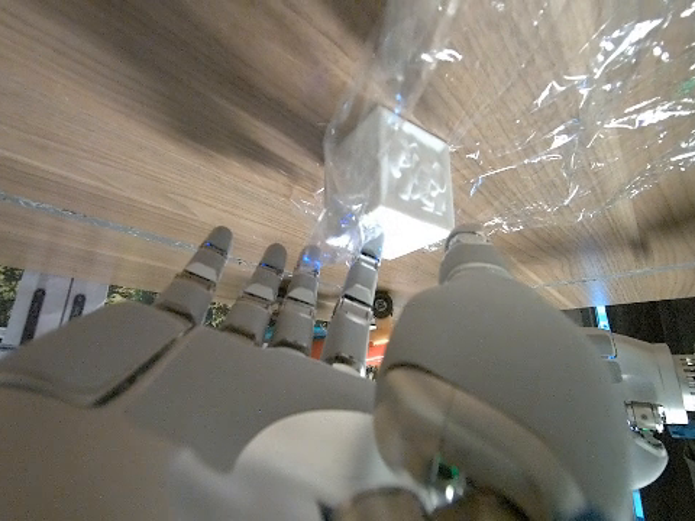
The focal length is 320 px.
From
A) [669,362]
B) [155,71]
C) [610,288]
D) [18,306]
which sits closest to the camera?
[155,71]

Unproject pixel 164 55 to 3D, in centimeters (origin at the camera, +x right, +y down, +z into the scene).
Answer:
(-8.1, -8.3, 14.2)

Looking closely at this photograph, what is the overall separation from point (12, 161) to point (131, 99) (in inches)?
4.95

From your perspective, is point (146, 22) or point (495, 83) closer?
point (146, 22)

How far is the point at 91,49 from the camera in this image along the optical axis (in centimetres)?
13.9

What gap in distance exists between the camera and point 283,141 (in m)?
0.19

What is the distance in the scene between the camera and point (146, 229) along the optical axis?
1.022 ft

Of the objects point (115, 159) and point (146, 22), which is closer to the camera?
point (146, 22)

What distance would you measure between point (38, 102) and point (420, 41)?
0.638 ft

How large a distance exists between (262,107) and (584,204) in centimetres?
25.2

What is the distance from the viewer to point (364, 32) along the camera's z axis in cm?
13.4

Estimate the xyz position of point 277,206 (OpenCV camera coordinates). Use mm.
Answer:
(-59, -41, 267)

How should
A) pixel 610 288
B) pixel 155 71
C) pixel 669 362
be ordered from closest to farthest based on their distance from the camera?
pixel 155 71 → pixel 669 362 → pixel 610 288

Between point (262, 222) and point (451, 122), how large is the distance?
18.1 centimetres

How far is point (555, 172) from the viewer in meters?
0.22

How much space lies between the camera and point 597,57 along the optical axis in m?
0.14

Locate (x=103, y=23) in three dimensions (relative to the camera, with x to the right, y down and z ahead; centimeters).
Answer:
(-9.8, -8.8, 12.9)

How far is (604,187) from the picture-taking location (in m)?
0.24

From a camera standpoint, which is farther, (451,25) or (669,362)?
(669,362)

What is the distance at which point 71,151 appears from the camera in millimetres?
202

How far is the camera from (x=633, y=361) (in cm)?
29.4

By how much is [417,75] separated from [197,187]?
0.17m

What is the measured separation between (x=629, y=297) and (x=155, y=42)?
0.70m
